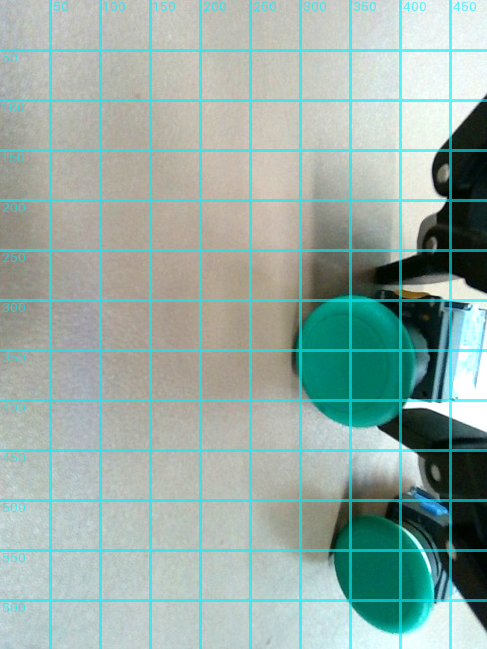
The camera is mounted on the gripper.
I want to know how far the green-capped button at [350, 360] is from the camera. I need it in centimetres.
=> Looks like 10.9 cm.
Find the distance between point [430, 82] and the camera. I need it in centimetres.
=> Approximately 15.3 cm.
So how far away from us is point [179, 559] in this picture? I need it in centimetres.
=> Its depth is about 11.0 cm.
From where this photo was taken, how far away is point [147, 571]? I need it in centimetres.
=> 10.4 cm from the camera.
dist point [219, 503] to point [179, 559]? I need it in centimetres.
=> About 1.8 cm.
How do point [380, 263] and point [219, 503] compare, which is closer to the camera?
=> The nearer one is point [219, 503].
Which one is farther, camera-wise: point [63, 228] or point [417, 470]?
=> Point [417, 470], by depth.
